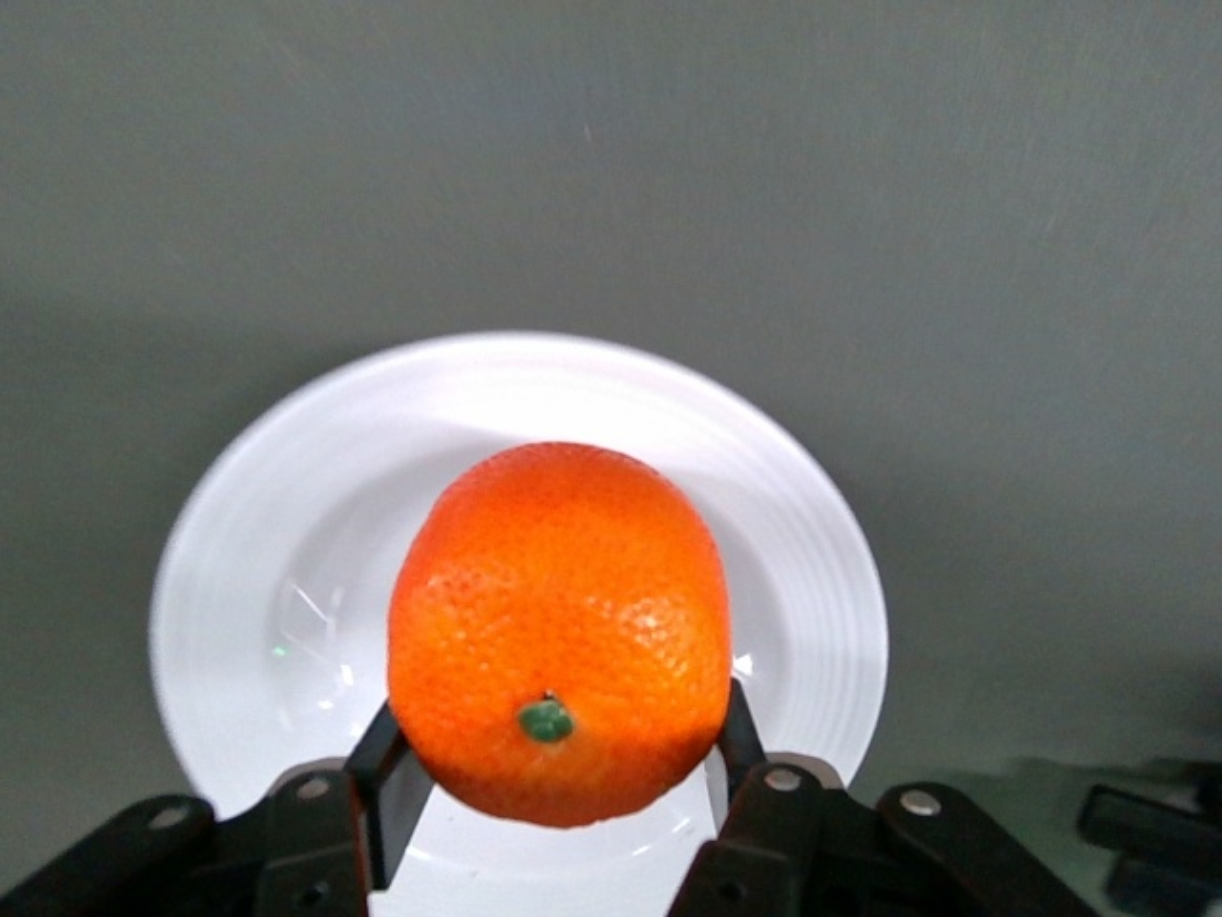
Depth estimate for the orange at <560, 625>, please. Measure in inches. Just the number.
4.6
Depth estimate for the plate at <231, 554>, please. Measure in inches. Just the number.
8.3
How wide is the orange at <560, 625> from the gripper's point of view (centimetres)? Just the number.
6.0
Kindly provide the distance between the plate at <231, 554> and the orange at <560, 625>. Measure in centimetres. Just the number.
13.7
